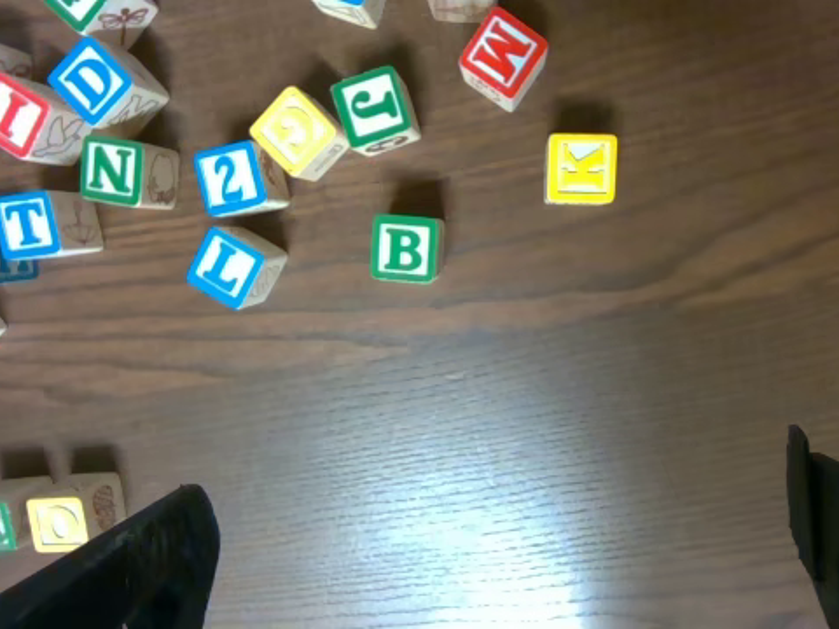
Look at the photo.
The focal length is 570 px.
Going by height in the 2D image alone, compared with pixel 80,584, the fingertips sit higher.
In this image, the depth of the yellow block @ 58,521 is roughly 11.5 inches.
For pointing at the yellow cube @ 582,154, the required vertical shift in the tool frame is up.
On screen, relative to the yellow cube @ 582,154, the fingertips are lower.
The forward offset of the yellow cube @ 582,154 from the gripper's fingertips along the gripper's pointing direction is 7.5 inches.
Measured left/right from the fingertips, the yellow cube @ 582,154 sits 1.7 inches right.
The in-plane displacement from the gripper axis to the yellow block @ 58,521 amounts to 8.8 inches left and 5.9 inches down.
